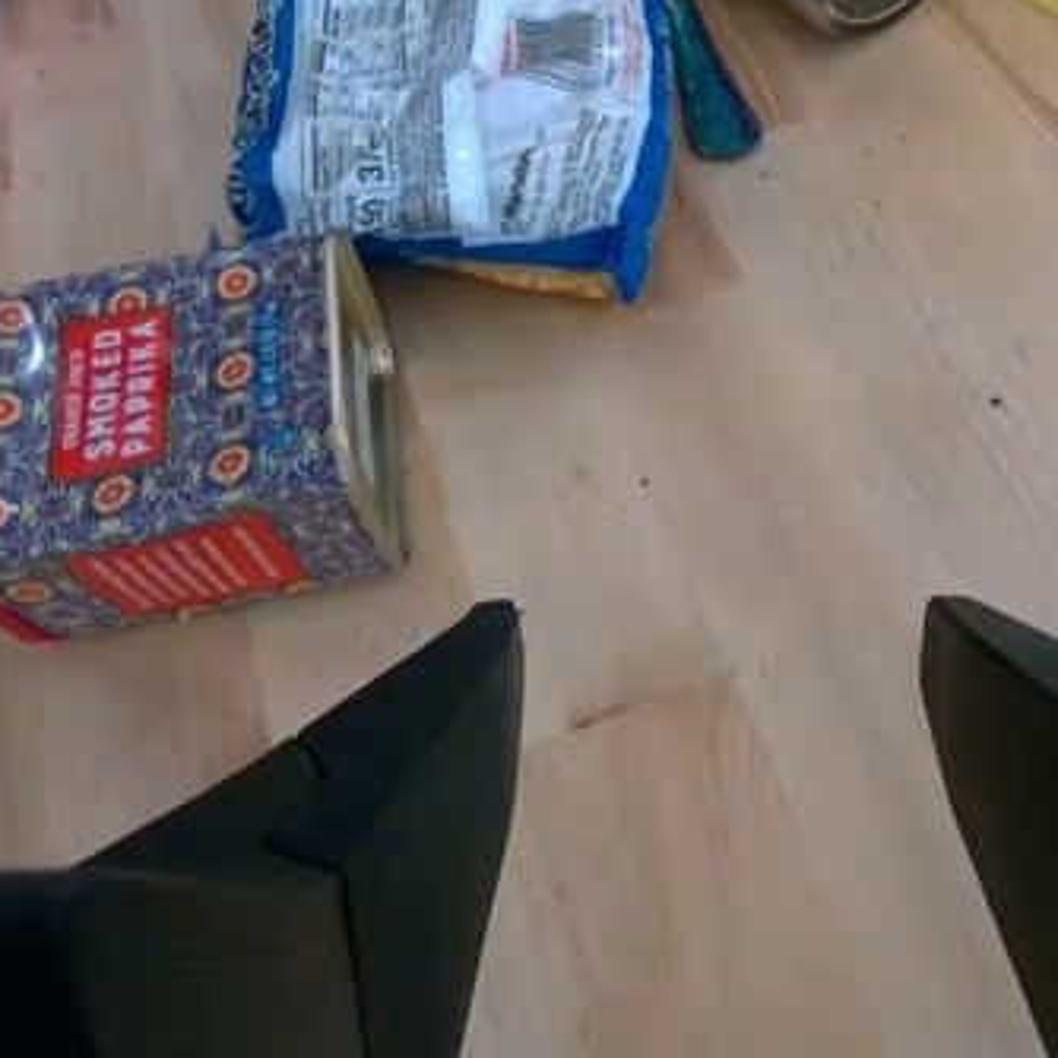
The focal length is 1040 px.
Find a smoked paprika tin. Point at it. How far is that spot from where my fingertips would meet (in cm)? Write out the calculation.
Where the fingertips would meet: at (746, 655), depth ≈ 10.9 cm
Smoked paprika tin: at (159, 438), depth ≈ 19.0 cm
Ahead = object depth - fingertip depth = 19.0 - 10.9 = 8.1 cm
Right of the fingertips ≈ -10.0 cm
Down from the fingertips ≈ -2.6 cm
Distance = sqrt(ahead^2 + right^2 + down^2) = sqrt(8.1^2 + (-10.0)^2 + (-2.6)^2) = 13.1 cm
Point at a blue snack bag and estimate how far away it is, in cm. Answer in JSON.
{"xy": [470, 93], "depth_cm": 24.4}
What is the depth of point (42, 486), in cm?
18.6
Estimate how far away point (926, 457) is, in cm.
22.8
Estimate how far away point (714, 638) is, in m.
0.209
